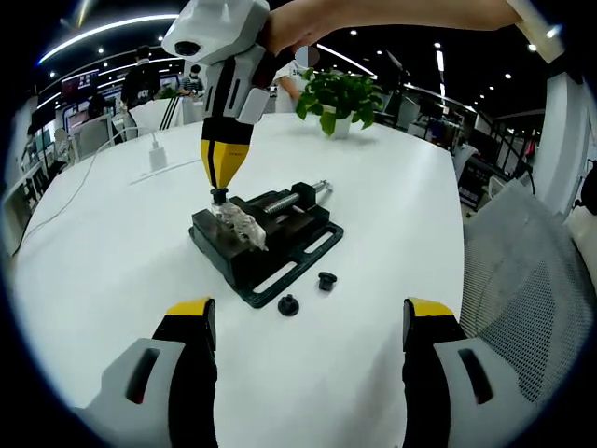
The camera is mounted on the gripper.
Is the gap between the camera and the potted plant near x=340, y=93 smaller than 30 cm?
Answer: No
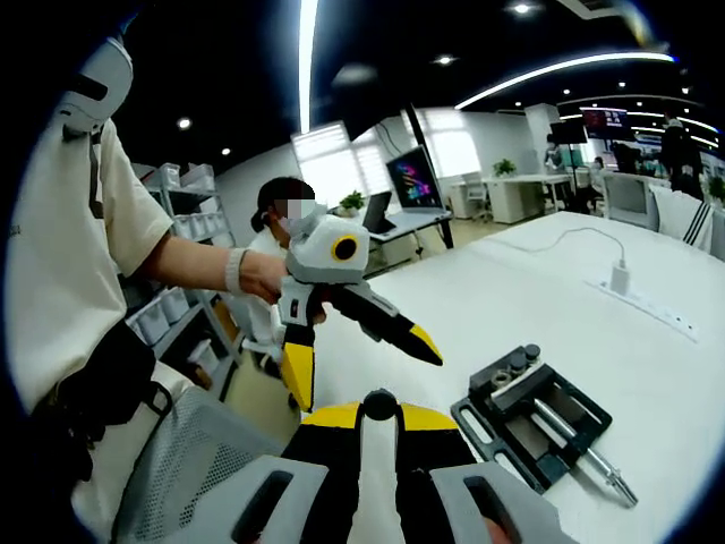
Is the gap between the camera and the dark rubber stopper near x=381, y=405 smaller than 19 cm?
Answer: Yes
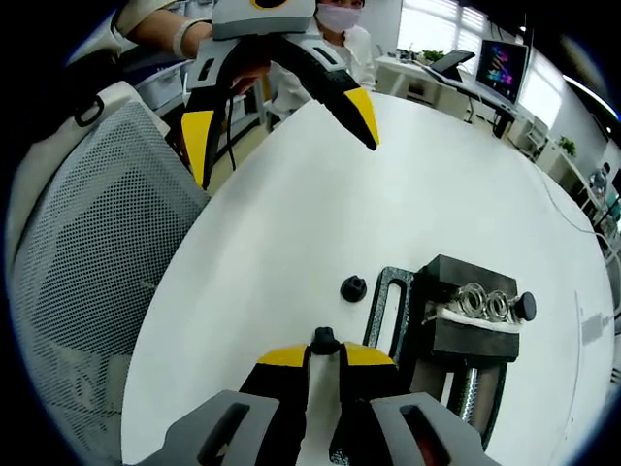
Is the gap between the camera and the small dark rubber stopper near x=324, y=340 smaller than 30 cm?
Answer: Yes
